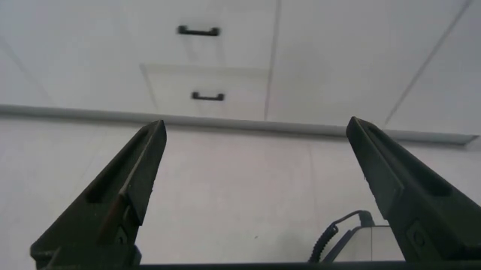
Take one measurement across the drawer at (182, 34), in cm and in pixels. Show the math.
Actual span: about 36.0 cm
Edges: (131, 34), (273, 34)
Span in the image = 273 - 131 = 142 px
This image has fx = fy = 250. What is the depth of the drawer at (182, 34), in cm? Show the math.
Distance from the camera = focal length * actual span / span in the image = 250 * 36.0 / 142 = 63.4 cm
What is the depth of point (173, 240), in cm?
68.3
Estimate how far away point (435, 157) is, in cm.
88.0
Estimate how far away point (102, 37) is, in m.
0.639
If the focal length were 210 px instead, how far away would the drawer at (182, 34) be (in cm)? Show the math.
Distance from the camera = focal length * actual span / span in the image = 210 * 36.0 / 142 = 53.2 cm
